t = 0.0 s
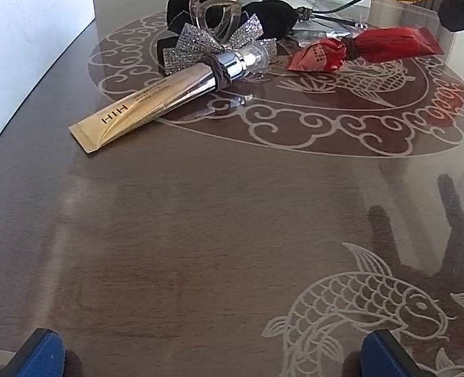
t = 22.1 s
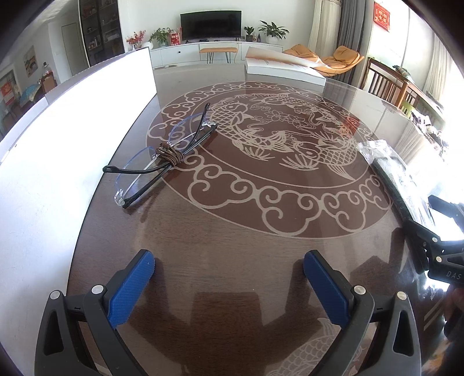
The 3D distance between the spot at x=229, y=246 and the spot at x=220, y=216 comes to 1.0 inches.
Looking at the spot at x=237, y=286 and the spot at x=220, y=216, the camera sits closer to the spot at x=237, y=286.
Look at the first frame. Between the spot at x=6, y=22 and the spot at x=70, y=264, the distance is 7.2 inches.
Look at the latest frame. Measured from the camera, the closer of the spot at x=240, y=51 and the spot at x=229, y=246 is the spot at x=229, y=246.
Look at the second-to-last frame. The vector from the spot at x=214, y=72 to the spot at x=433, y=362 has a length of 7.7 inches.
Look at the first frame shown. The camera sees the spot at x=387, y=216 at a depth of 6.2 inches.
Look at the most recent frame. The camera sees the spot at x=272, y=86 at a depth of 11.7 inches.
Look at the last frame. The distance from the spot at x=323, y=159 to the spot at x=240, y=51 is 107.7 inches.
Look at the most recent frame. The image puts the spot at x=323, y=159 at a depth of 6.8 inches.
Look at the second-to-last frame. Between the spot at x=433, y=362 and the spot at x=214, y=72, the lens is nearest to the spot at x=433, y=362.
